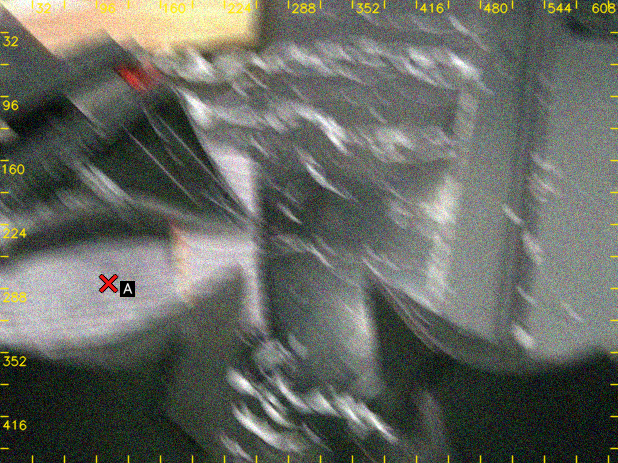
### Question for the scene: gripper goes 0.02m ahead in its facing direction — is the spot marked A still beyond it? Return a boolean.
true

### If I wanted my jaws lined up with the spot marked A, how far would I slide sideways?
0.123m left or so.

